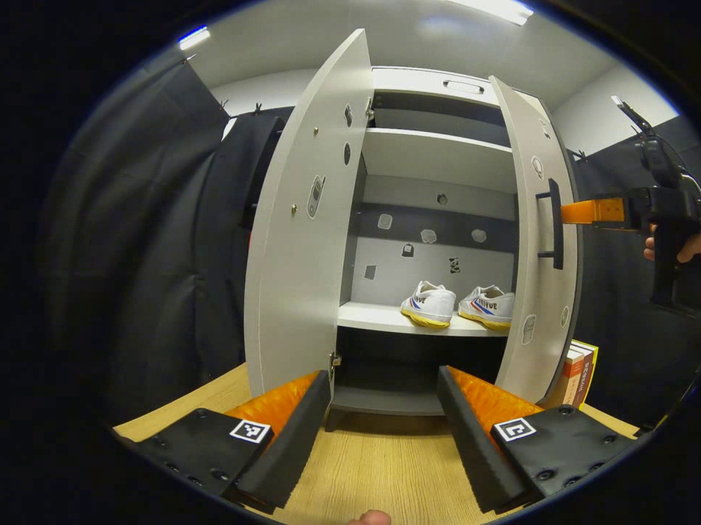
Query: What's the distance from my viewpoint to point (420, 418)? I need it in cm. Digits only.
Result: 48.9
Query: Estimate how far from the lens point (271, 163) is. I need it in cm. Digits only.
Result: 17.3
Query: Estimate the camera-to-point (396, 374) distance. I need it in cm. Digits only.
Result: 59.1
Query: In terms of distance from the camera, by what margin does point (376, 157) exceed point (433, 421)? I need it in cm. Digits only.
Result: 15.1
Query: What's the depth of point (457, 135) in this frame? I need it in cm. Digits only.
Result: 62.0
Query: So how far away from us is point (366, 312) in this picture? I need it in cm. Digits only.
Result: 52.7
